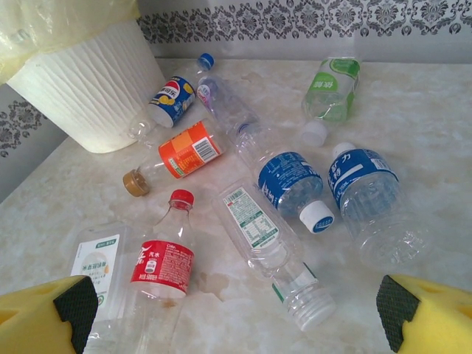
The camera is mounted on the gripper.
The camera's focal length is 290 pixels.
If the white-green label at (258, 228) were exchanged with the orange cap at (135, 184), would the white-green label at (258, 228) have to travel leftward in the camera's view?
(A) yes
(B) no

A

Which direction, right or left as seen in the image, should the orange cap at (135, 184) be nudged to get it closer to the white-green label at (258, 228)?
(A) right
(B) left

A

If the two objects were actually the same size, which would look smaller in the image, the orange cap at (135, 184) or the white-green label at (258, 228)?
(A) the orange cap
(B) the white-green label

A

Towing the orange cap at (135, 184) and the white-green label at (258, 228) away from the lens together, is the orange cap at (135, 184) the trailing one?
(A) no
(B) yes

A

